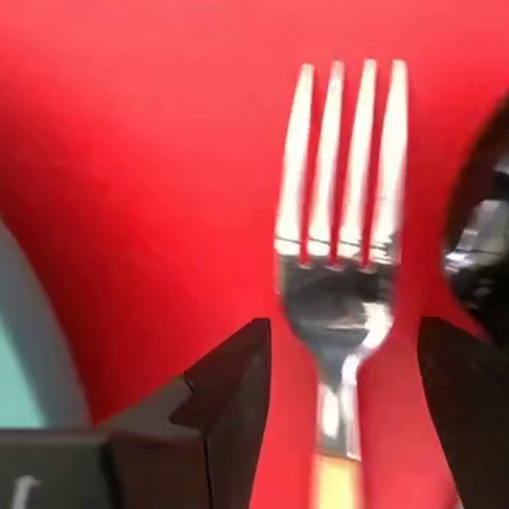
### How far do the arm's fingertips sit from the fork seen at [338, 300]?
0.009 metres from the fingertips.

